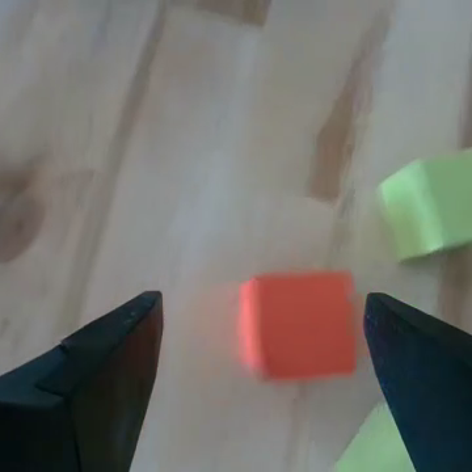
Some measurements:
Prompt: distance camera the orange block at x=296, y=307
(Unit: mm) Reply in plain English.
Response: Roughly 123 millimetres.

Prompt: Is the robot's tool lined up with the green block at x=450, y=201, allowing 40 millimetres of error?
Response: No.

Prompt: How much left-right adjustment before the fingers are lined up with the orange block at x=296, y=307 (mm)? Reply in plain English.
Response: That's 8 millimetres right.

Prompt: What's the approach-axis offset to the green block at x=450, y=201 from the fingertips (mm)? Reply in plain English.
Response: Around 36 millimetres forward.

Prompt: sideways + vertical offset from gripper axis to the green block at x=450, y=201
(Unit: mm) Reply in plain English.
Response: It's 59 millimetres right and 21 millimetres up in the gripper's frame.

